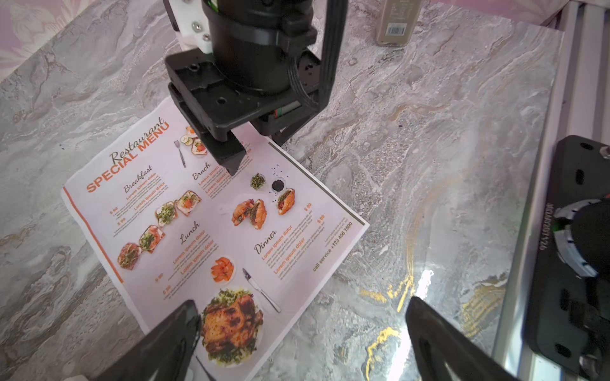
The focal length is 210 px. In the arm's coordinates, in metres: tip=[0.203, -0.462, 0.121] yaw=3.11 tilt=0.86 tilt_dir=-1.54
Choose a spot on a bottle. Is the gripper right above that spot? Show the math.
Bottle: pixel (394, 19)
Spot straight below the gripper: (311, 294)
Error right in the image ≈ 0.106 m
Error up in the image ≈ 0.285 m
Image right, in the arm's axes = (cos(yaw), sin(yaw)) = (cos(3.11), sin(3.11)) = (-1.000, 0.032)
Image up, in the arm's axes = (-sin(yaw), cos(yaw)) = (-0.032, -1.000)
Move = error right · image right + error up · image up = 0.106 · (-1.000, 0.032) + 0.285 · (-0.032, -1.000) = (-0.115, -0.282) m
New position = tip + move = (0.203, -0.462) + (-0.115, -0.282) = (0.088, -0.744) m
Length of the move = √((-0.115)² + (-0.282)²) = 0.305 m
Lined up (within 0.02 m)? 0.305 ≥ 0.02, so no
